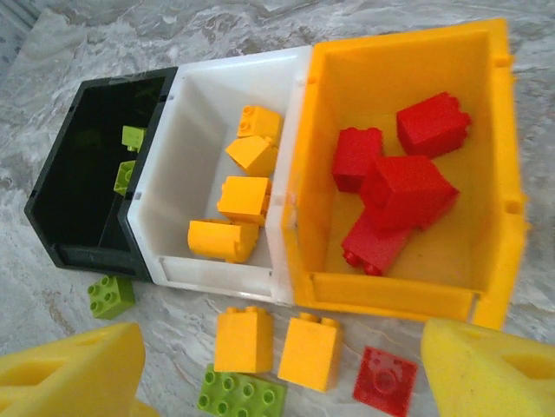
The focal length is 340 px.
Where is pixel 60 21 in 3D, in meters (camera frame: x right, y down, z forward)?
(-0.382, -0.328, 0.587)

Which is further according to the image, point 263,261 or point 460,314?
point 263,261

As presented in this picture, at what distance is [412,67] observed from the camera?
233 mm

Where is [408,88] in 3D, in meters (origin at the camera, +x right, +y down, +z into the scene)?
(0.096, -0.090, 0.251)

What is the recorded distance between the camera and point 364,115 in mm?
286

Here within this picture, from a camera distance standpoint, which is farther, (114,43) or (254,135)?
(114,43)

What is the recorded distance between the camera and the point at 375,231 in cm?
22.3

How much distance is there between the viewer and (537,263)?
21.4 cm

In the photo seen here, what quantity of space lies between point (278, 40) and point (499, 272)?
0.321 m

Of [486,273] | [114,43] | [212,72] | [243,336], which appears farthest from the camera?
[114,43]

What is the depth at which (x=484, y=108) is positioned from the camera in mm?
206

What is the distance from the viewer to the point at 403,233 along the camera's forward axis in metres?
0.217

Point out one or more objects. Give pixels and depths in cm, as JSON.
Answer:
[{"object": "lone green brick", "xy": [110, 295], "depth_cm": 29.9}, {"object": "green plate", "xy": [240, 395], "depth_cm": 23.9}, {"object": "red plate", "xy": [384, 380], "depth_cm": 20.1}]

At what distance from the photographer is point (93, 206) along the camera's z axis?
0.344 m

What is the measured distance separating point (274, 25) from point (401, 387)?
1.233 feet

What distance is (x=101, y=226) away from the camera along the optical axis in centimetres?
35.3

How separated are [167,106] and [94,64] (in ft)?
1.010

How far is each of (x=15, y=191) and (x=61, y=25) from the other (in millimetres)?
324
